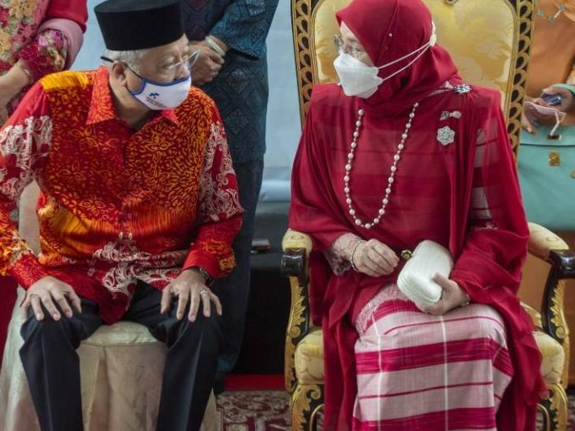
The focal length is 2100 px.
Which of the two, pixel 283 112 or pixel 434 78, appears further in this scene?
pixel 283 112

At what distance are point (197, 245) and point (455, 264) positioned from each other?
70 centimetres

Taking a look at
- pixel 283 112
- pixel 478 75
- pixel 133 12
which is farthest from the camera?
pixel 283 112

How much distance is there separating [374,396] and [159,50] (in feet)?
3.23

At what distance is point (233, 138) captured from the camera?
6401 millimetres

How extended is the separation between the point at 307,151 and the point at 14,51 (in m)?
1.07

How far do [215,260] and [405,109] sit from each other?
617mm

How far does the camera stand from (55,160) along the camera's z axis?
530cm

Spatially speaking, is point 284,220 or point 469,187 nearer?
point 469,187

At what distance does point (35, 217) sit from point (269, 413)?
1185mm

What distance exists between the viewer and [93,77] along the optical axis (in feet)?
17.4

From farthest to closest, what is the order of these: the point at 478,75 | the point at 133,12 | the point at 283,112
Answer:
the point at 283,112, the point at 478,75, the point at 133,12

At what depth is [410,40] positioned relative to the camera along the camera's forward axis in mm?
5134

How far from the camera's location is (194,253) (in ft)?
17.6

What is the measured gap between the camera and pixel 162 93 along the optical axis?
5081 mm

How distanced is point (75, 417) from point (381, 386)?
746 millimetres

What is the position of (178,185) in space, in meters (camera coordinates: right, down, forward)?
(-0.28, -0.08, 5.39)

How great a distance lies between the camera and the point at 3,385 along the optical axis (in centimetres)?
531

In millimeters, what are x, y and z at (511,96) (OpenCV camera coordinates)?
(631, -336, 5932)

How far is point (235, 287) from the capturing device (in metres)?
6.67

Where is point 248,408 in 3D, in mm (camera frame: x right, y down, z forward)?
(-123, 612, 6667)

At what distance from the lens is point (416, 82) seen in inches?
206

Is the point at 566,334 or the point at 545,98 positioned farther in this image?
the point at 545,98
